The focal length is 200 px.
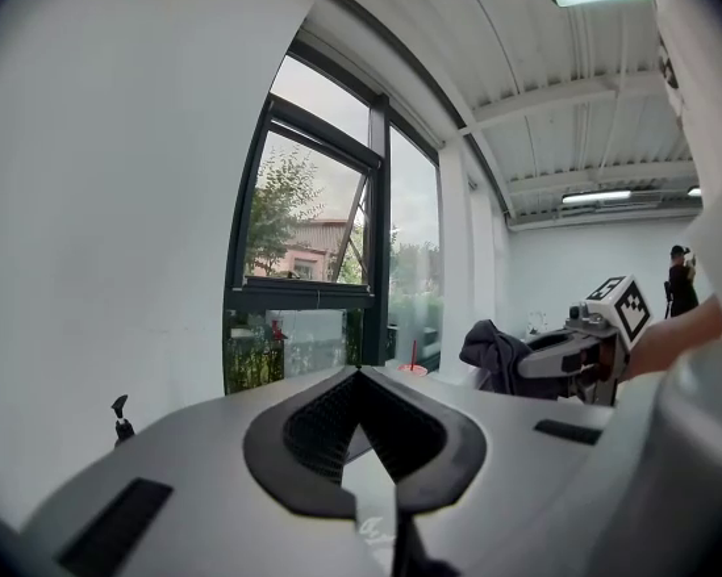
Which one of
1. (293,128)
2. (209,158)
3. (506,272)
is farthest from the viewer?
(506,272)

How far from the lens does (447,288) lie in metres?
1.552

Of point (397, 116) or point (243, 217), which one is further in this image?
point (397, 116)

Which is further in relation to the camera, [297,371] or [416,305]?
[416,305]

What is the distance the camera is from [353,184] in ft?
3.463

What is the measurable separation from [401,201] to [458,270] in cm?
70.8

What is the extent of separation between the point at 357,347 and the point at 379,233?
0.662 m

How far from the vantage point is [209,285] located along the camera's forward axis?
344mm

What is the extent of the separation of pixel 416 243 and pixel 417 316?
2.039 feet

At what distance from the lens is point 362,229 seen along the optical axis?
1.110 metres

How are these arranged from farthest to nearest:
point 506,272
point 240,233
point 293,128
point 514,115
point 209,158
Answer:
point 506,272 > point 514,115 > point 293,128 > point 240,233 > point 209,158

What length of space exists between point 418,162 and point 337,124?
3.295 ft

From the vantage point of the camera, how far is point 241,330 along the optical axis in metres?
0.748

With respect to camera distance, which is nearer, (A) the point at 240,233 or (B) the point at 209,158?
(B) the point at 209,158

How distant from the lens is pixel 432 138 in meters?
1.452

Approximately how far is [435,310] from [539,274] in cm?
293.6

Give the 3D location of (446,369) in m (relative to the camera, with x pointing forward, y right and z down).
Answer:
(1.541, 0.710, 0.688)

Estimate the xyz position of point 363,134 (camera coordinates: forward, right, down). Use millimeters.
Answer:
(1120, 22, -1038)

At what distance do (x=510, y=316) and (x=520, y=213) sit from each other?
2130 mm

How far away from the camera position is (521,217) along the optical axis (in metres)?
3.231

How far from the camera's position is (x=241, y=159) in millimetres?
363

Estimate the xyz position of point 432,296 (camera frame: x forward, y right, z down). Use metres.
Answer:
(1.844, 0.678, 0.080)

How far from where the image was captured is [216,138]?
1.050 feet
